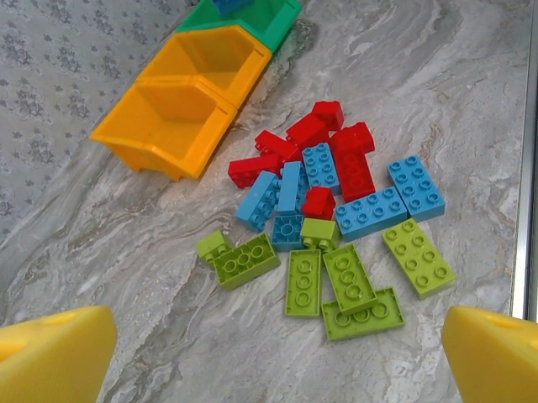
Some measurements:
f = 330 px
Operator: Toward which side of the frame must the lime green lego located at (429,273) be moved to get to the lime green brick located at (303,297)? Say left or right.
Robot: left
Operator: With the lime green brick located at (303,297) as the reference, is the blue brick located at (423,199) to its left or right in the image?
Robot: right
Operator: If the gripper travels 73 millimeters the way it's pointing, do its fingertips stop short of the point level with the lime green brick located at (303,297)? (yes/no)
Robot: yes
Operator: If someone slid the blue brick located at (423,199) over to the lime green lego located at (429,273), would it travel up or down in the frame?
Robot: down
